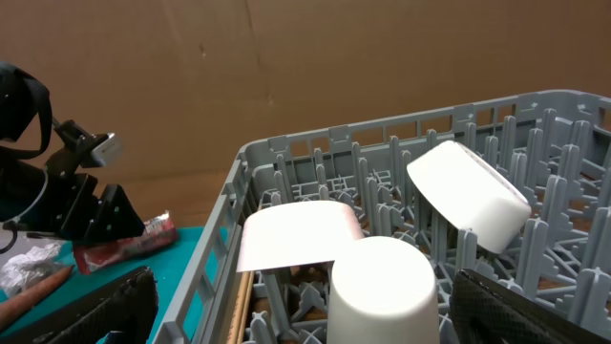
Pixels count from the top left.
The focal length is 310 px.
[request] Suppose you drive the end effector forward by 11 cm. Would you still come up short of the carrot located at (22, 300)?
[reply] Yes
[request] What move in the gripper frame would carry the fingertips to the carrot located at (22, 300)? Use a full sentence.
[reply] It's 33.1 cm to the left, 21.8 cm down and 19.1 cm forward.
